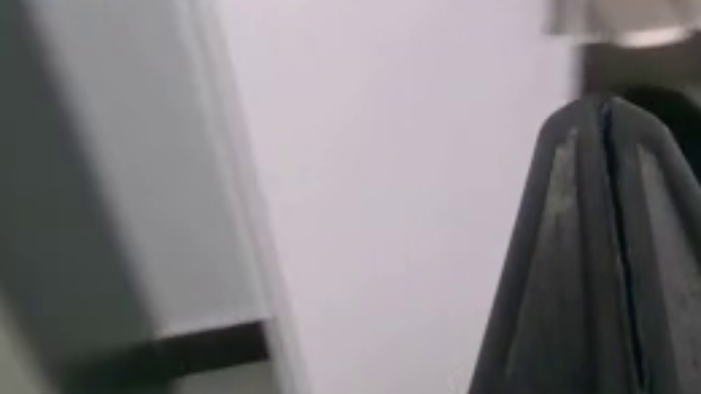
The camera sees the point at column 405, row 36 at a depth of 57.0 cm.
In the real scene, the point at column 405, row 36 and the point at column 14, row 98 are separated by 35.5 cm, point to point.
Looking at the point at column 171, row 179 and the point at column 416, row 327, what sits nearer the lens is the point at column 416, row 327.
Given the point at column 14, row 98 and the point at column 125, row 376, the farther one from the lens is the point at column 125, row 376.
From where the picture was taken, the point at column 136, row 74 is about 89.5 cm away.
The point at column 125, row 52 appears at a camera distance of 87.8 cm.
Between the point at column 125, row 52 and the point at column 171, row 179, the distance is 15.8 cm.
